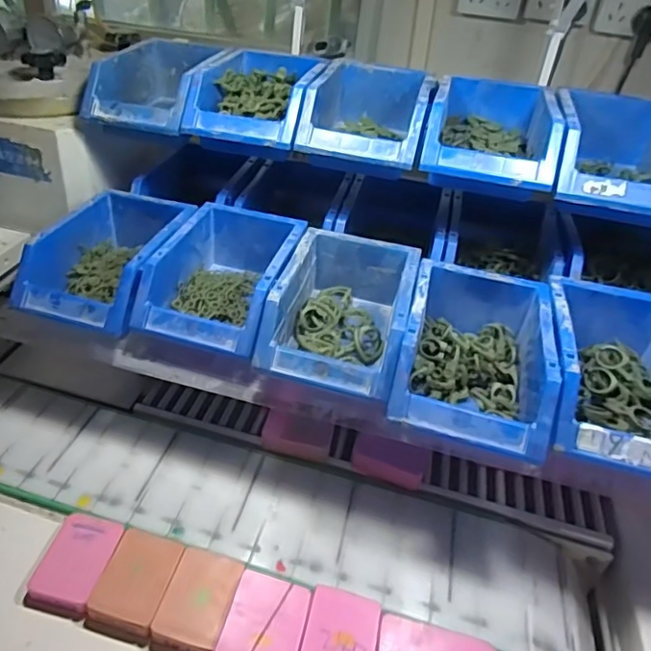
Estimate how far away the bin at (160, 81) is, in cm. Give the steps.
Edges: (79, 114), (224, 49)
Actual size ≈ 19.3 cm
Size in pixels = √((224 − 79)² + (114 − 49)²) = 159 px
Focal length ≈ 550 px
Distance = focal length × actual size / size in pixels = 550 × 19.3 / 159 = 66.8 cm
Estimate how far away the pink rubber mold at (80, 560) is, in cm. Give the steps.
Edges: (95, 517), (49, 612)
Actual size ≈ 8.8 cm
Size in pixels = √((95 − 49)² + (612 − 517)²) = 106 px
Distance = focal length × actual size / size in pixels = 550 × 8.8 / 106 = 45.7 cm
